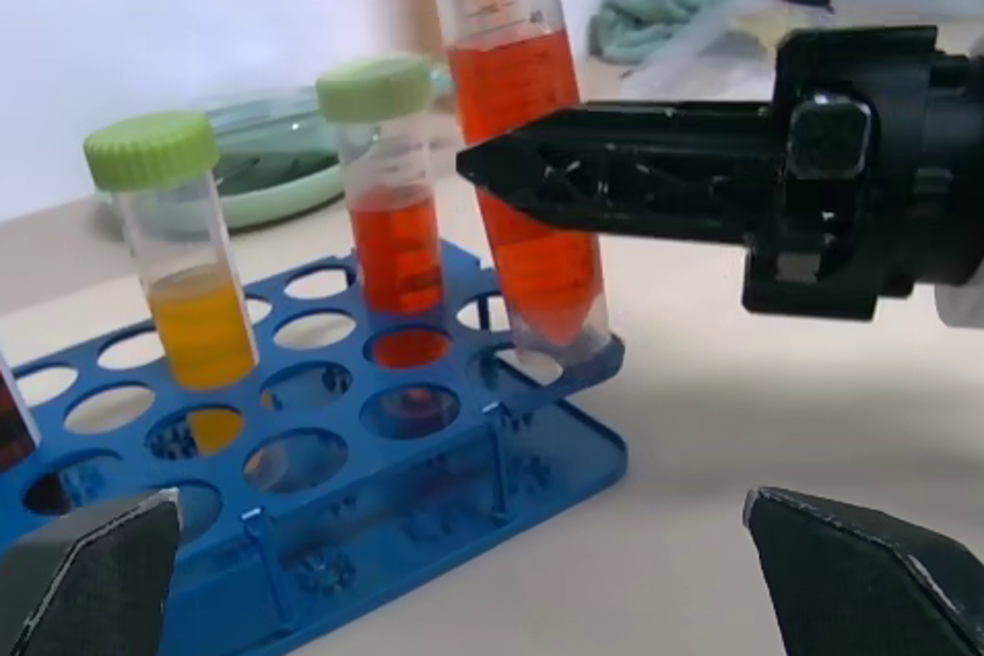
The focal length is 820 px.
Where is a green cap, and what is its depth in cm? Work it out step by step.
Position in the image: (157, 149)
Edge pixels: (87, 162), (215, 141)
Apparent span = √((215 − 87)² + (162 − 141)²) = 130 px
Actual span ≈ 3.4 cm
Distance = focal length × actual span ÷ apparent span = 820 × 3.4 ÷ 130 = 21.4 cm
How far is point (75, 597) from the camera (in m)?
0.072
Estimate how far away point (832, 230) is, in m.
0.170
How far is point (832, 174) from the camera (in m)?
0.162
